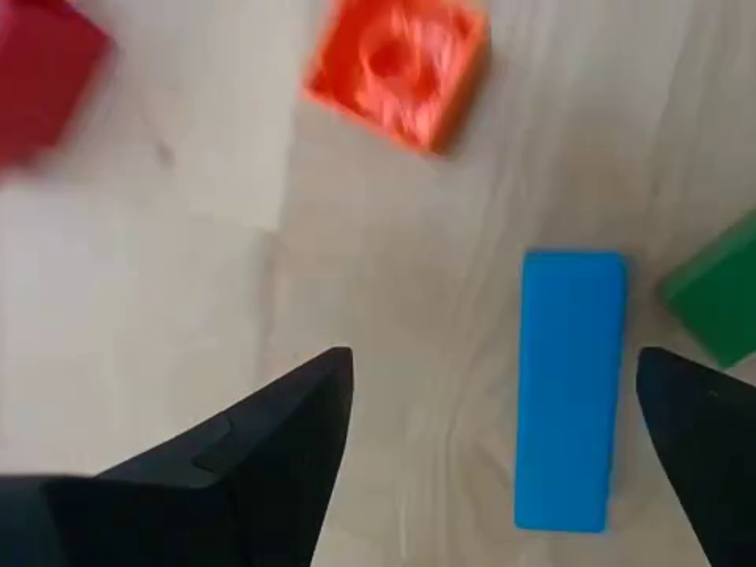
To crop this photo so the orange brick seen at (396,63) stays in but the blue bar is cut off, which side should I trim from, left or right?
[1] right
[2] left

1

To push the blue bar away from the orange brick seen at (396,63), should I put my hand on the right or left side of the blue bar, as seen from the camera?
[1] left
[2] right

1

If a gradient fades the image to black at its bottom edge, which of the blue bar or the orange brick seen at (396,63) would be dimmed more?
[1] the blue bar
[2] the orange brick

1

